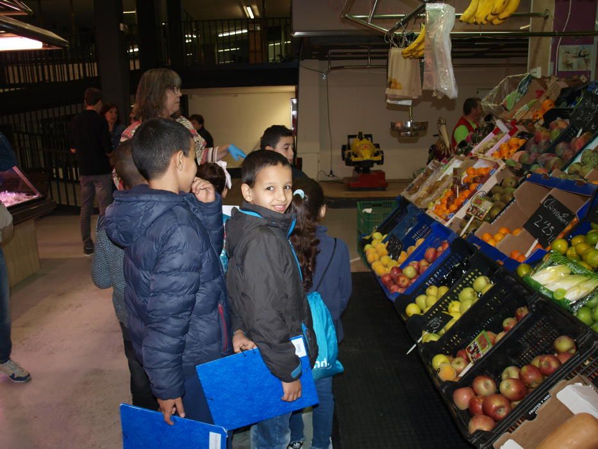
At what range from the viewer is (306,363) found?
5.86ft

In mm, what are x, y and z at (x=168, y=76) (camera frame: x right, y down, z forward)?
(-788, -895, 2857)

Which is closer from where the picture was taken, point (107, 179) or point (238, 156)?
point (238, 156)

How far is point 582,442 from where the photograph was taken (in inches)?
60.5

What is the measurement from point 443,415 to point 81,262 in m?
4.81

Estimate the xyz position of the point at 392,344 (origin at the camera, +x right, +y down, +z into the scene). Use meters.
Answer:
(0.71, 0.90, 3.59)

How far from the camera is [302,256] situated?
6.94 ft

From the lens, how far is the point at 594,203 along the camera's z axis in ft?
8.40

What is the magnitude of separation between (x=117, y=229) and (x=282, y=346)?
730 millimetres

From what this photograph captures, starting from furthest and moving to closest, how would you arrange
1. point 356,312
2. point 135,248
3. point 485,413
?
1. point 356,312
2. point 485,413
3. point 135,248

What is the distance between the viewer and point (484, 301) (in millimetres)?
2539

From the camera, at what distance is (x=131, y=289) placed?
1.80 metres

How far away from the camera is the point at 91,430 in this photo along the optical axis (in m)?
2.77

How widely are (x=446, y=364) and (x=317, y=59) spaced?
9592 millimetres

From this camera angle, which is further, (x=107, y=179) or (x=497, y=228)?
(x=107, y=179)

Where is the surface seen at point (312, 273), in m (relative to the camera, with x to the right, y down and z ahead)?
(0.06, 0.22, 2.17)

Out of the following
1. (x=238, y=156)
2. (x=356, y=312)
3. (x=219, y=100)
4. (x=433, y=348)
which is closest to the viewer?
(x=433, y=348)

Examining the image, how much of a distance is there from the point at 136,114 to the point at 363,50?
25.0ft

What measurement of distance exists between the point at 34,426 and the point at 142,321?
5.27 feet

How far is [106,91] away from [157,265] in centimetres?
894

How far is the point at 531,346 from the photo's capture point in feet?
7.13

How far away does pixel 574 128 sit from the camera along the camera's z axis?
3232mm
